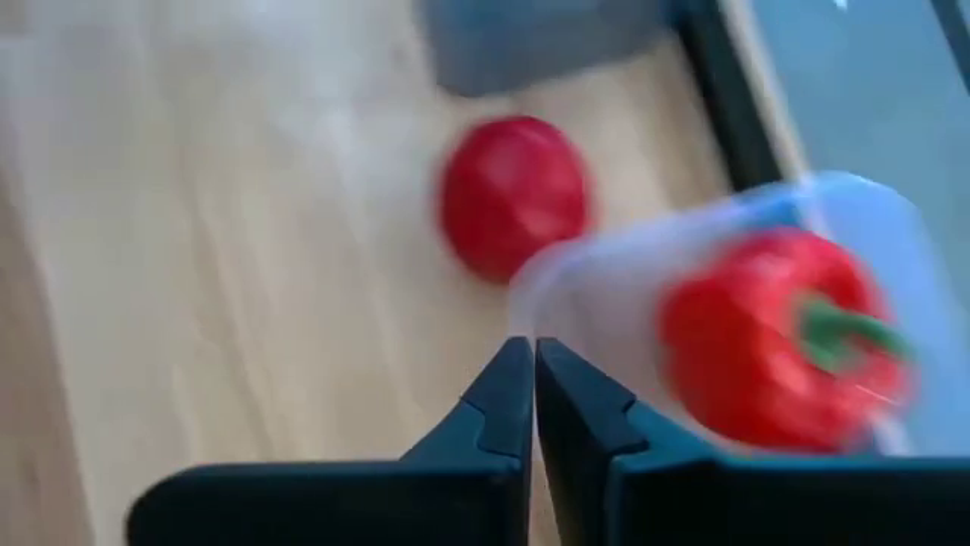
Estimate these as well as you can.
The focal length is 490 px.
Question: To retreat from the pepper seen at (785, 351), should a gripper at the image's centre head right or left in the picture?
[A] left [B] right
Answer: [A] left

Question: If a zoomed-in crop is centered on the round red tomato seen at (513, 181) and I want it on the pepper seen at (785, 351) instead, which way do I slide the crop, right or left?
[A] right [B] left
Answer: [A] right

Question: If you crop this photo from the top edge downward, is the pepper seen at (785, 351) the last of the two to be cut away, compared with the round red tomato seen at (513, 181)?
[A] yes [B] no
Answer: [A] yes

